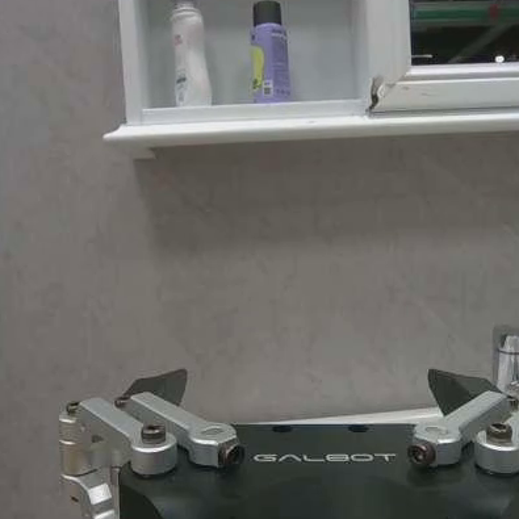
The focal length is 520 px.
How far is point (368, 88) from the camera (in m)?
0.595
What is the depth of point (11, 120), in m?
0.680
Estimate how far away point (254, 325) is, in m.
0.708
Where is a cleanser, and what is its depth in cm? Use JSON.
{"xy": [188, 49], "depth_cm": 60.9}
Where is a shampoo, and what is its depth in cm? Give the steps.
Location: (270, 54)
Edges: (265, 0), (272, 102)
Size in the image = √((272 − 265)² + (102 − 0)²) = 102 px
Physical size ≈ 12.0 cm
Depth = focal length × physical size ÷ size in the image = 520 × 12.0 ÷ 102 = 61.2 cm
